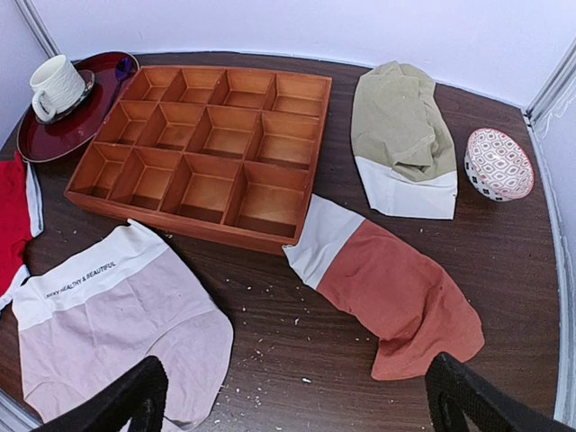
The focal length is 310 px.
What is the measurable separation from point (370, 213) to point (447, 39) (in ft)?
1.18

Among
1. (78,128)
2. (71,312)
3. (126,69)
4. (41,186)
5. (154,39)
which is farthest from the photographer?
(154,39)

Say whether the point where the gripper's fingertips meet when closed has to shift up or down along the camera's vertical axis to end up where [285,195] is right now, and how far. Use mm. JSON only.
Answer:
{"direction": "up", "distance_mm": 79}

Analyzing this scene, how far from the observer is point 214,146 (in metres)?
0.43

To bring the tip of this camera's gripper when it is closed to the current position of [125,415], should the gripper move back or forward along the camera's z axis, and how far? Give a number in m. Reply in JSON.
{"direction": "back", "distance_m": 0.028}

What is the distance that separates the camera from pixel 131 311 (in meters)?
0.33

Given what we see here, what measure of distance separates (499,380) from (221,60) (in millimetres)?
694

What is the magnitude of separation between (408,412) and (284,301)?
0.20m

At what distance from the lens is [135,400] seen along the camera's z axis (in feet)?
0.23

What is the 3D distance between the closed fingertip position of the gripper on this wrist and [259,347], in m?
0.24

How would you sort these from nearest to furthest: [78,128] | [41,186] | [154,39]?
1. [41,186]
2. [78,128]
3. [154,39]

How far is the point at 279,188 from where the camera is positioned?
39.8 cm

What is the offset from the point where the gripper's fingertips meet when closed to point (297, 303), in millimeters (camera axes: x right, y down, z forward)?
(4, 47, 245)

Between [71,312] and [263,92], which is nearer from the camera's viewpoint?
[71,312]

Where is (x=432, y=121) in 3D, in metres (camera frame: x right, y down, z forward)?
(0.214, -0.142, 0.420)

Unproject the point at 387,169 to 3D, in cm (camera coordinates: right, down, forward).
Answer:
(13.3, -6.2, 41.0)

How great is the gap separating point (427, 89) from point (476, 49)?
0.14 m

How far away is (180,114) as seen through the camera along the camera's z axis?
43.4 centimetres

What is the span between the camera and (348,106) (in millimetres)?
472

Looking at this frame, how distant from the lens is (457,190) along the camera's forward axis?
1.316ft

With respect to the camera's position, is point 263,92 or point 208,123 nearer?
point 208,123

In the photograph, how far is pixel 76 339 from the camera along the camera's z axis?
30.9 centimetres

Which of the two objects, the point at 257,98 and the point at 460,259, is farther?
the point at 257,98

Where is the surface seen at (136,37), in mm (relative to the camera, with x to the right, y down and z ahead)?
(-352, -400, 550)

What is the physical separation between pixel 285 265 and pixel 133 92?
394mm

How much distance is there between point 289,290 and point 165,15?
576 mm

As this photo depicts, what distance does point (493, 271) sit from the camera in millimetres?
348
